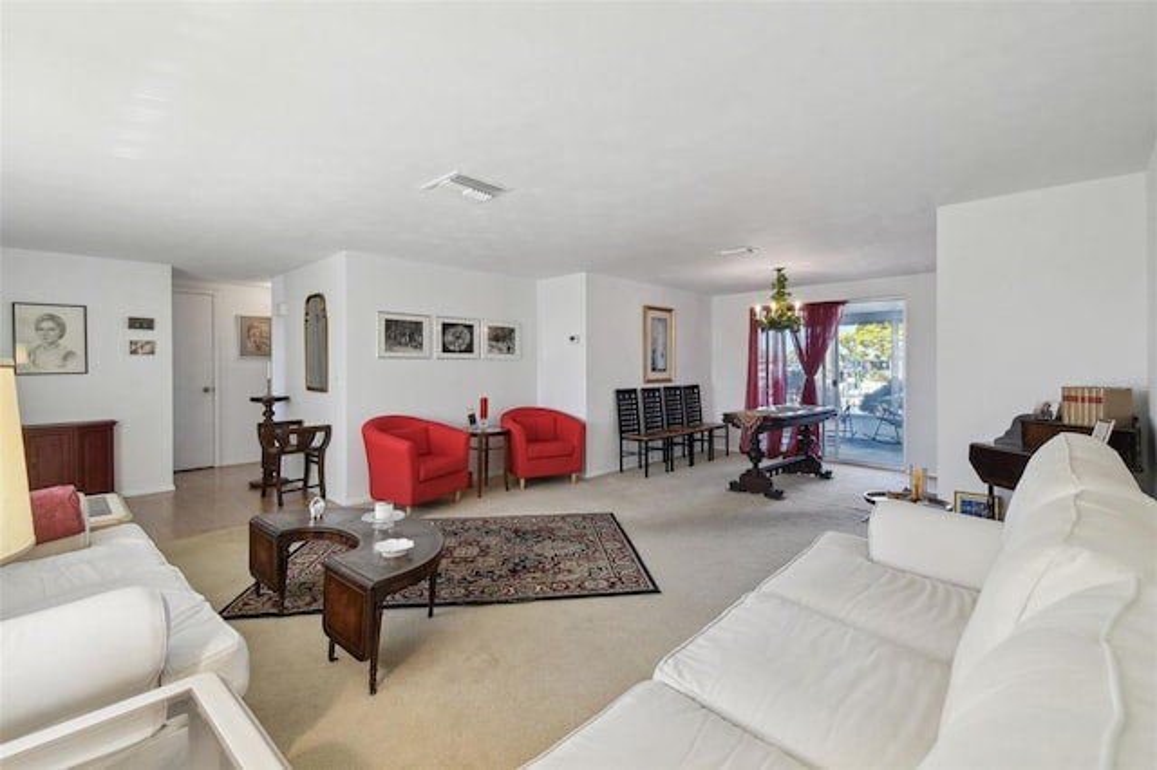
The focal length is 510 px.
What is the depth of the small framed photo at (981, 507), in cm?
326.1
